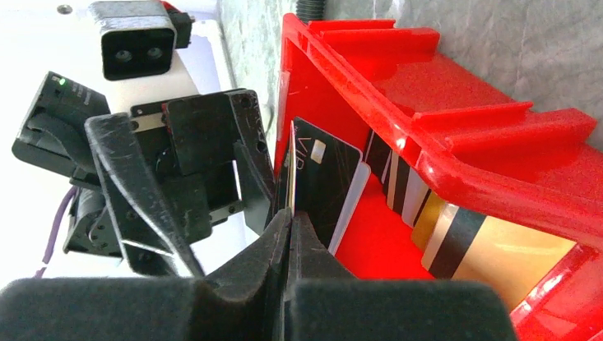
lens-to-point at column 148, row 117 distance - 23 centimetres
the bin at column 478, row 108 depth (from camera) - 11 centimetres
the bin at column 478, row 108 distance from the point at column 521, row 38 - 6 centimetres
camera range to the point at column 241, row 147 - 24 centimetres
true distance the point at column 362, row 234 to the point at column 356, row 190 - 9 centimetres
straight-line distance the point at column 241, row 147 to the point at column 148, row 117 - 6 centimetres
